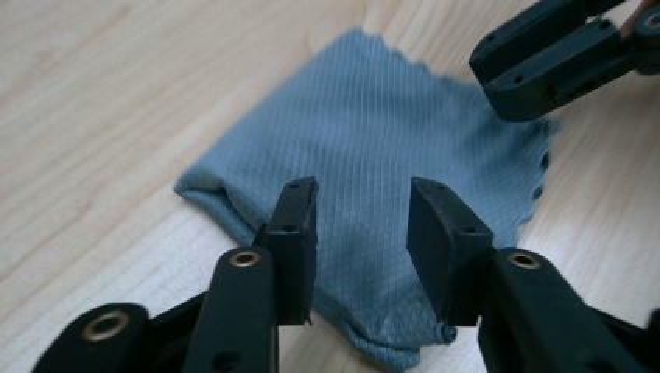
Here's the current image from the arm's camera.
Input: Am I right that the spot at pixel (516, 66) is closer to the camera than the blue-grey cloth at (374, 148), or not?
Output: yes
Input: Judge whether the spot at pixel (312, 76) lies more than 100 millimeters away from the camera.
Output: yes
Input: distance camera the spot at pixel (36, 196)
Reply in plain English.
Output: In this image, the depth of the spot at pixel (36, 196) is roughly 141 millimeters.
